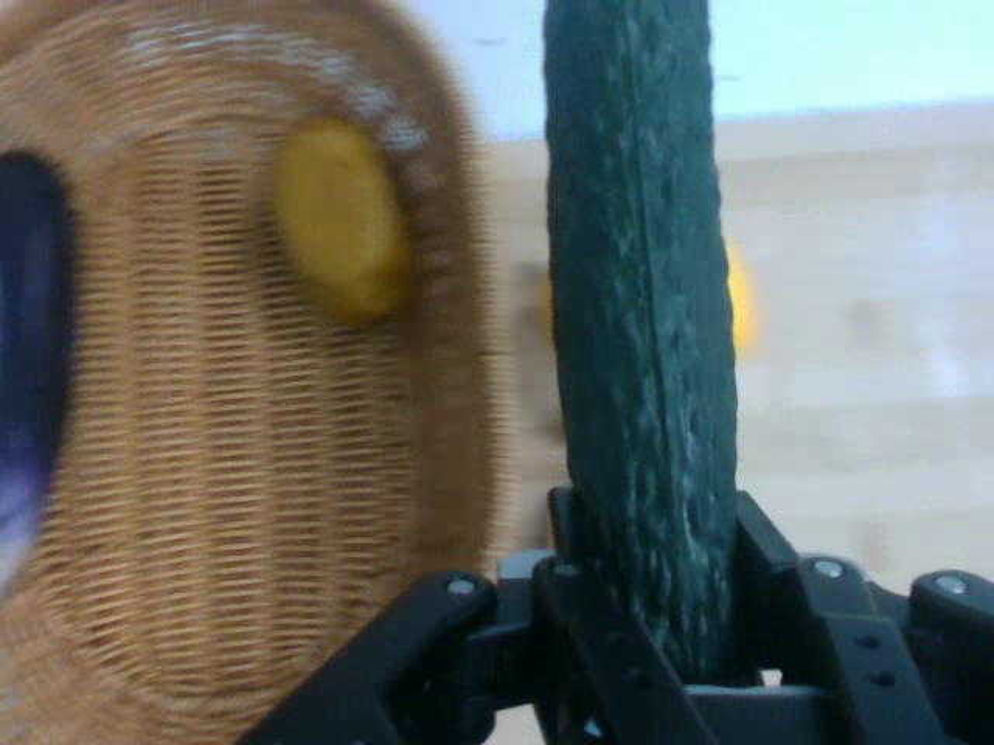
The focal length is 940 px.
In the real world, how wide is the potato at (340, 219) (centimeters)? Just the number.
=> 4.9
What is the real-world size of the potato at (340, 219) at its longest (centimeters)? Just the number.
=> 8.9
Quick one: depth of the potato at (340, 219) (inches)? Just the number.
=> 14.9
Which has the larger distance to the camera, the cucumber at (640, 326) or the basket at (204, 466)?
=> basket
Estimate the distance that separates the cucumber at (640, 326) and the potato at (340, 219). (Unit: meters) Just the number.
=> 0.251
